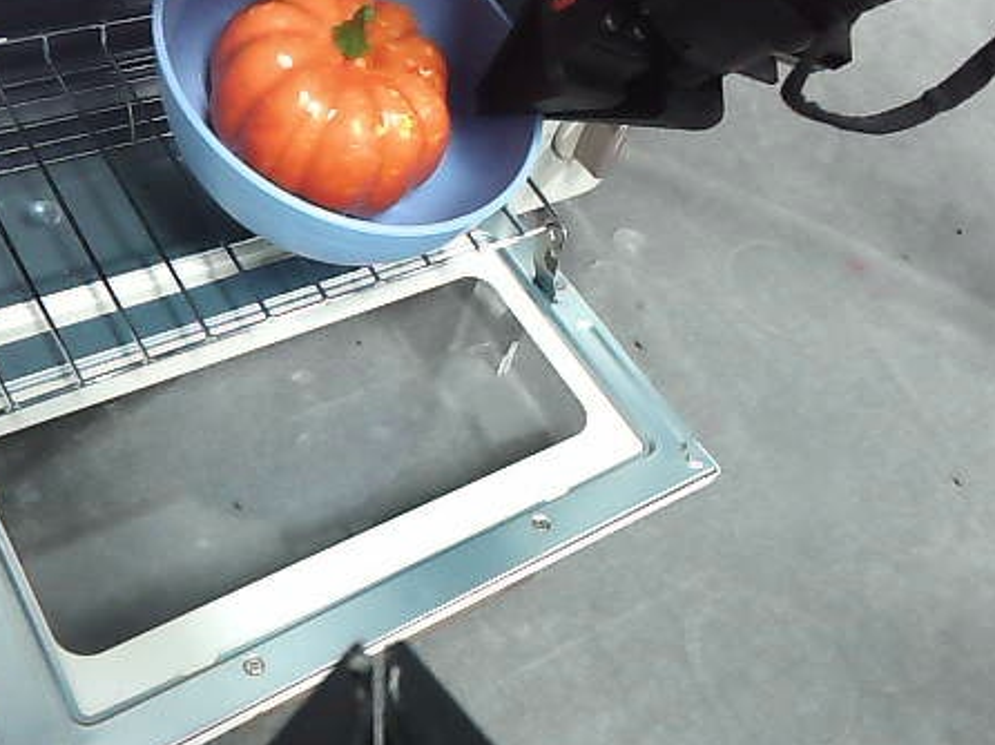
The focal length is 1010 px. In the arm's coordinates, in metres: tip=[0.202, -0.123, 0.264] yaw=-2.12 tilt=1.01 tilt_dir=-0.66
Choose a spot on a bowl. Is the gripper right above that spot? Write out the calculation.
Bowl: at (322, 219)
Where the gripper would land: below the image
Error right in the image ≈ -0.003 m
Error up in the image ≈ 0.188 m
Image right, in the arm's axes = (cos(yaw), sin(yaw)) = (cos(-2.12), sin(-2.12)) = (-0.522, -0.853)
Image up, in the arm's axes = (-sin(yaw), cos(yaw)) = (0.853, -0.522)
Move = error right · image right + error up · image up = -0.003 · (-0.522, -0.853) + 0.188 · (0.853, -0.522) = (0.162, -0.096) m
New position = tip + move = (0.202, -0.123) + (0.162, -0.096) = (0.364, -0.219) m
Distance to move = √(0.162² + (-0.096)²) = 0.188 m
Lined up (within 0.02 m)? 0.188 ≥ 0.02, so no
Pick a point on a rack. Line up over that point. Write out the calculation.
Rack: at (41, 230)
Where the gripper would land: below the image
Error right in the image ≈ -0.110 m
Error up in the image ≈ 0.267 m
Image right, in the arm's axes = (cos(yaw), sin(yaw)) = (cos(-2.12), sin(-2.12)) = (-0.522, -0.853)
Image up, in the arm's axes = (-sin(yaw), cos(yaw)) = (0.853, -0.522)
Move = error right · image right + error up · image up = -0.110 · (-0.522, -0.853) + 0.267 · (0.853, -0.522) = (0.285, -0.046) m
New position = tip + move = (0.202, -0.123) + (0.285, -0.046) = (0.487, -0.169) m
Distance to move = √(0.285² + (-0.046)²) = 0.289 m
Lined up before moving (within 0.02 m)? 0.289 ≥ 0.02, so no
